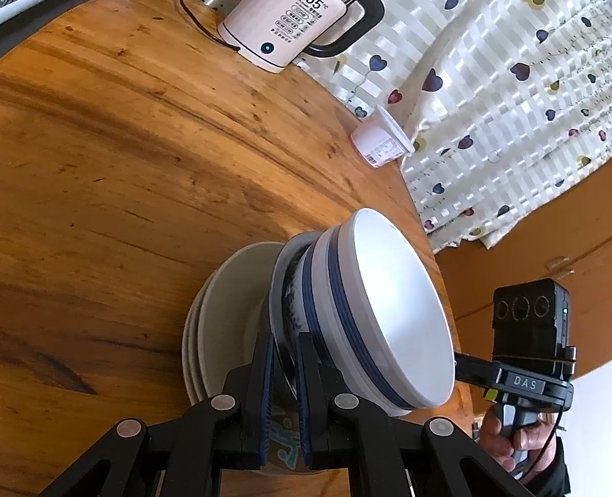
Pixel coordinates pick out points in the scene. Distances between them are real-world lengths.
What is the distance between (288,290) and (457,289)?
4.008 ft

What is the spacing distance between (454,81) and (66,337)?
2.781ft

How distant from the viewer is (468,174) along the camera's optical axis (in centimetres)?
101.0

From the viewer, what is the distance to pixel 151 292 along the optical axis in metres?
0.158

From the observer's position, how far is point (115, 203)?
162 mm

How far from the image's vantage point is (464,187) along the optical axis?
41.07 inches

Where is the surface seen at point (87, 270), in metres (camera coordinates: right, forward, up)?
(-0.116, 0.133, -0.010)

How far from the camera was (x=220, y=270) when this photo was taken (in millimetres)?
158

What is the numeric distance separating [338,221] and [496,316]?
211 mm

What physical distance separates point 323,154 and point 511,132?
2.837 ft

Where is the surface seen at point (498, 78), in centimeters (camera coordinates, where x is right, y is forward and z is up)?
(53.8, 62.2, 46.9)

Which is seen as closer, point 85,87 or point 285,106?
point 85,87

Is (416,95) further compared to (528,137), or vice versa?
(528,137)

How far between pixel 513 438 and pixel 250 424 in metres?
0.257

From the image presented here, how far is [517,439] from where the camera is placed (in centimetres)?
18.0

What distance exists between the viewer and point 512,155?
89.0cm

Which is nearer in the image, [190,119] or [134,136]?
[134,136]

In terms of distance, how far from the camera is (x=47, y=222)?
123 mm

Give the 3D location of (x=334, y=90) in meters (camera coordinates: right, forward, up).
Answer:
(0.078, 0.703, 0.401)

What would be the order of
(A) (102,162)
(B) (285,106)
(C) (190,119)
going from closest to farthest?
(A) (102,162) → (C) (190,119) → (B) (285,106)

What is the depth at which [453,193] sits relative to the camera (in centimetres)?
108.1

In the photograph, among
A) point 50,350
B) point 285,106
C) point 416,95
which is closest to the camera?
point 50,350

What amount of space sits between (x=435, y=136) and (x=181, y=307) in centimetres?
88.0
